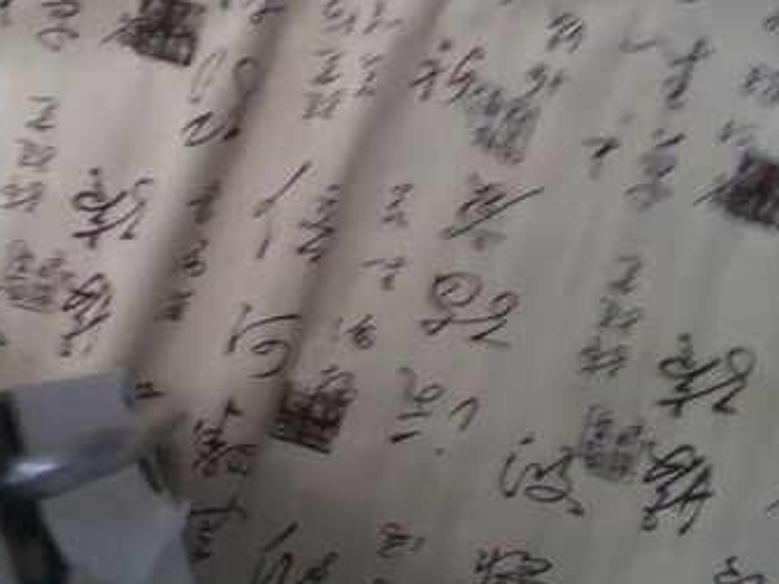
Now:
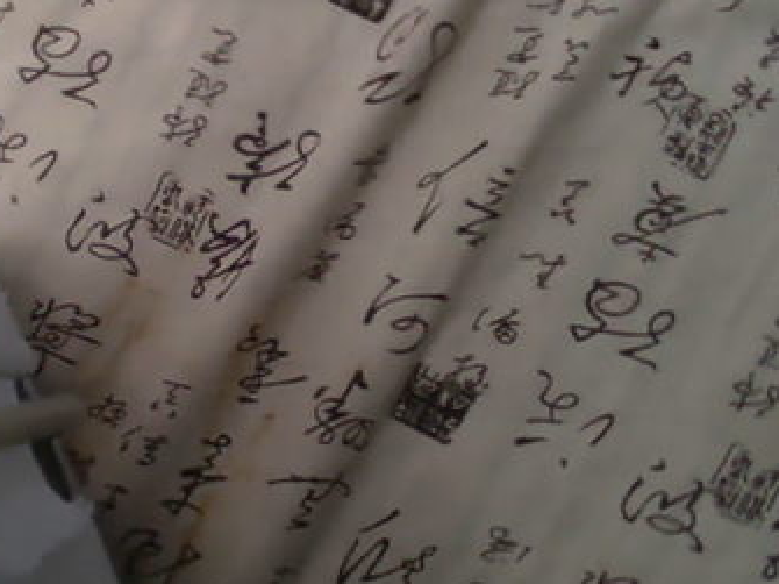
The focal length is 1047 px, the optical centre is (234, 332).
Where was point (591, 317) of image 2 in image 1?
[440, 310]
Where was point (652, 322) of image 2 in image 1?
[495, 305]
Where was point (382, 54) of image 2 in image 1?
[194, 97]
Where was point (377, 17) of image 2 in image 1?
[186, 61]
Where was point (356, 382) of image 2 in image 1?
[230, 411]
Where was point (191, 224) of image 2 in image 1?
[49, 286]
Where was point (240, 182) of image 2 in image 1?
[87, 239]
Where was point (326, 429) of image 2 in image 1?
[209, 460]
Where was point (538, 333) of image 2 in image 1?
[393, 334]
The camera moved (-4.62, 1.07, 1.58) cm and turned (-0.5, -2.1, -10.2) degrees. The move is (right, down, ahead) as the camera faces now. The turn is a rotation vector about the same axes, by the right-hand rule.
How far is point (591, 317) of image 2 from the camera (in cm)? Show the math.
In image 1: (440, 310)
Lens distortion: small
With the camera's turn undone = (440, 310) rotated by (0.5, 2.1, 10.2) degrees = (481, 341)
Disparity in x = 481 − 591 = -110 px
Pixels from centre = 481 − 234 = 247 px
Depth = (focal length × move right − pixels from centre × move ahead) / disparity = (1047 × (-4.62) − 247 × 1.58) / (-110) = (-4837.14 − 390.26) / (-110) = -5227.4 / (-110) = 47.5 cm
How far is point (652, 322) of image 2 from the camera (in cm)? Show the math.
In image 1: (495, 305)
Lens distortion: small
With the camera's turn undone = (495, 305) rotated by (0.5, 2.1, 10.2) degrees = (537, 346)
Disparity in x = 537 − 652 = -115 px
Pixels from centre = 537 − 234 = 303 px
Depth = (focal length × move right − pixels from centre × move ahead) / disparity = (1047 × (-4.62) − 303 × 1.58) / (-115) = (-4837.14 − 478.74) / (-115) = -5315.88 / (-115) = 46.2 cm
